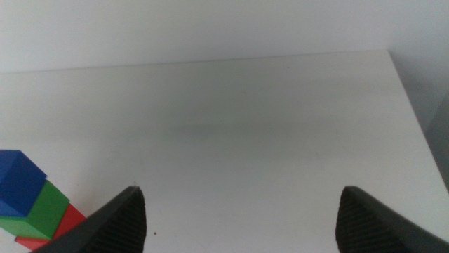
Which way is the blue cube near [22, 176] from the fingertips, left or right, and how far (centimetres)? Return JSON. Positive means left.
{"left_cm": 21.6}
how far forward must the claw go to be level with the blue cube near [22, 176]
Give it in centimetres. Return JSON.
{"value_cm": 19.0}
